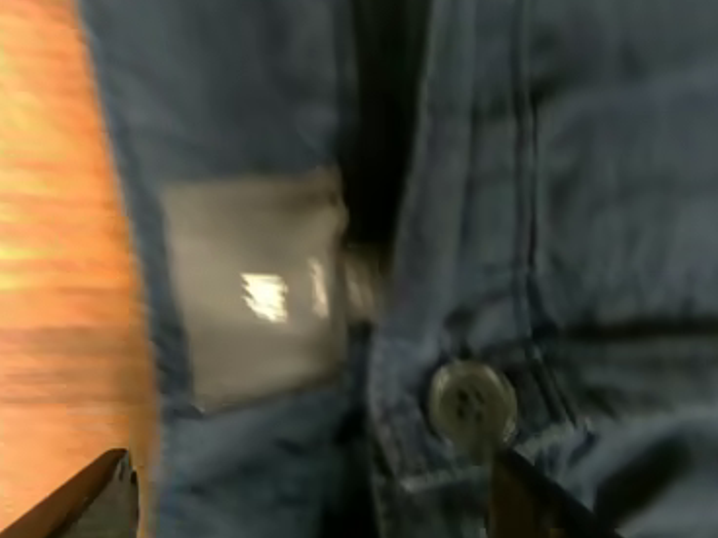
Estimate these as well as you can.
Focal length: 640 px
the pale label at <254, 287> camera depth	0.112 metres
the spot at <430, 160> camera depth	0.115 metres
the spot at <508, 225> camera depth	0.126 metres
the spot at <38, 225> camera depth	0.097 metres
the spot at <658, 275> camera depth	0.145 metres
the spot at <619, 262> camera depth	0.140 metres
